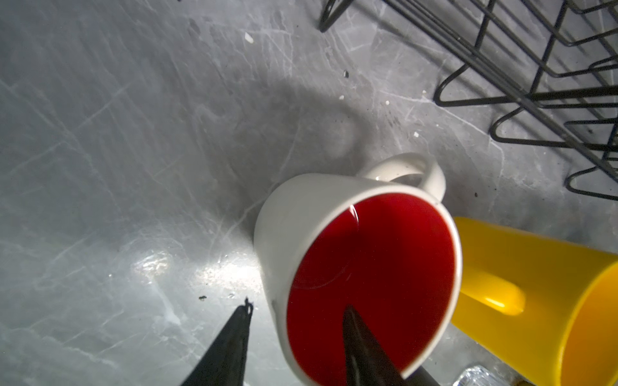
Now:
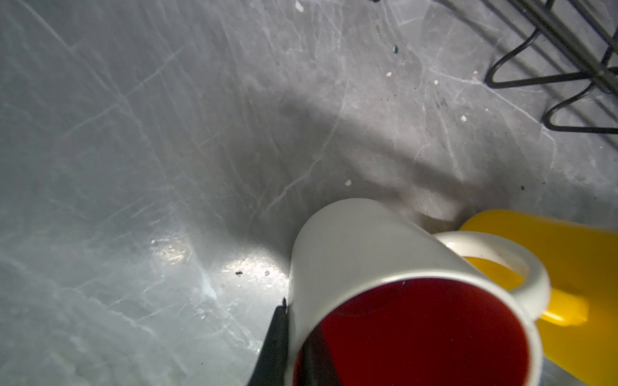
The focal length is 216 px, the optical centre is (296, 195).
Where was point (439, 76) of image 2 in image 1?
[390, 97]
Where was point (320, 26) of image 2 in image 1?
[271, 55]
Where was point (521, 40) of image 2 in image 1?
[462, 62]
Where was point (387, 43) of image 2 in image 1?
[337, 69]
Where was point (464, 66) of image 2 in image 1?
[413, 87]
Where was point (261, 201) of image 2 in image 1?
[221, 226]
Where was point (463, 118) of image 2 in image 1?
[416, 134]
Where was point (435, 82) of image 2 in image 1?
[387, 102]
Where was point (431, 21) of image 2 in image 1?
[379, 47]
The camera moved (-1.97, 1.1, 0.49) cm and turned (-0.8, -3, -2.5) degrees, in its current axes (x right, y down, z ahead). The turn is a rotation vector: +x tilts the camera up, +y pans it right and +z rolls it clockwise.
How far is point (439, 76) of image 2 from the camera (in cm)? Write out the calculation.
In image 1: (390, 97)
Lens distortion: small, but non-square pixels can throw off triangulation
Estimated depth: about 15.6 cm
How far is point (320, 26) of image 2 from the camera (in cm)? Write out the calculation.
In image 1: (271, 55)
Lens distortion: small, but non-square pixels can throw off triangulation
Estimated depth: about 13.0 cm
